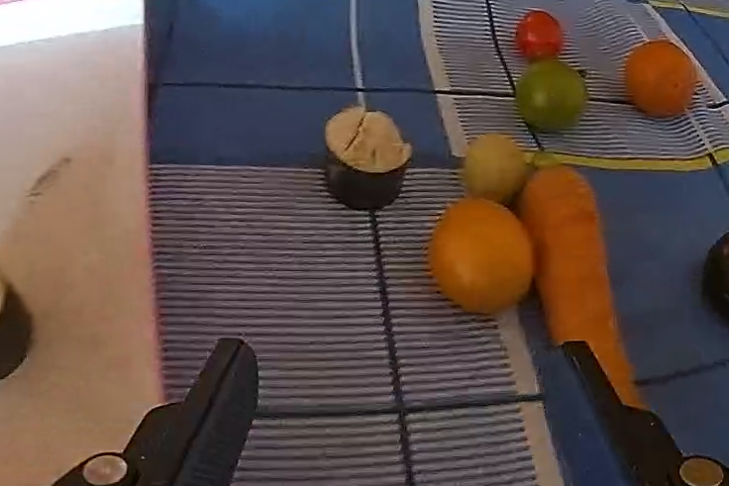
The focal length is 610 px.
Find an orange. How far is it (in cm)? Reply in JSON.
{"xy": [479, 252], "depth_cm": 19.3}
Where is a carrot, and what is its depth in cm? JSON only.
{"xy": [556, 203], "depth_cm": 21.1}
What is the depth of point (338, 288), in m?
0.20
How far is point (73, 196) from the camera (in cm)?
20.8
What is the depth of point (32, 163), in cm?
21.5
